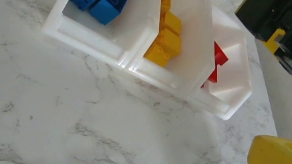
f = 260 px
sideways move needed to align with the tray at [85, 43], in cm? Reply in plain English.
The arm's lateral step to align the jaws with the tray at [85, 43] is 4 centimeters left.

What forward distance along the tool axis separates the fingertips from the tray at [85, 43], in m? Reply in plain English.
Projected onto the approach axis, the distance from the fingertips to the tray at [85, 43] comes to 0.22 meters.

